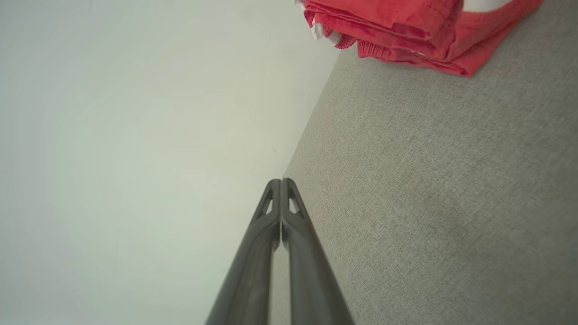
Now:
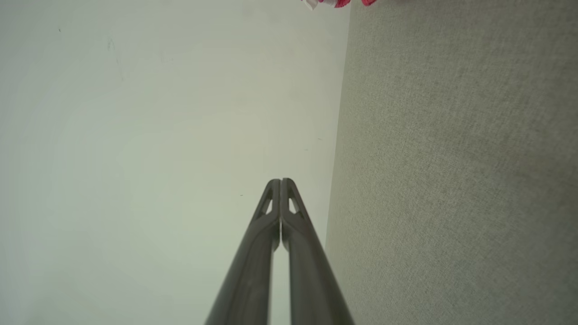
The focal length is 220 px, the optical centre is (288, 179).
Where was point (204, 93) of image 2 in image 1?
[178, 63]
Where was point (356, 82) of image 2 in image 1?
[327, 113]
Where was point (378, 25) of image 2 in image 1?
[360, 75]
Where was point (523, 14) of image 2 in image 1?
[466, 113]
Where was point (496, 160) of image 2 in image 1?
[417, 213]
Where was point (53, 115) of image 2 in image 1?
out of view
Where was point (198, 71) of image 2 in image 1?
[180, 39]
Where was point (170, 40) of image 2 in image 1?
out of view
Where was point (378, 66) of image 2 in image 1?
[350, 108]
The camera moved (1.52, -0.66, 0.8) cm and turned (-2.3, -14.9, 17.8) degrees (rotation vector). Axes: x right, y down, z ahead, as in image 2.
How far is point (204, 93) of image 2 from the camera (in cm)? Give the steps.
Match in image 1: (178, 63)
Lens distortion: small
Corrected for the turn = (178, 63) rotated by (2.3, 14.9, -17.8) degrees = (213, 92)
Disparity in x = 213 - 204 = 9 px, too small to triangulate
Depth ≈ 51.4 cm
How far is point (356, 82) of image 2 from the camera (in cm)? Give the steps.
Match in image 1: (327, 113)
Lens distortion: small
Corrected for the turn = (327, 113) rotated by (2.3, 14.9, -17.8) degrees = (364, 79)
Disparity in x = 364 - 356 = 8 px, too small to triangulate
Depth ≈ 35.3 cm
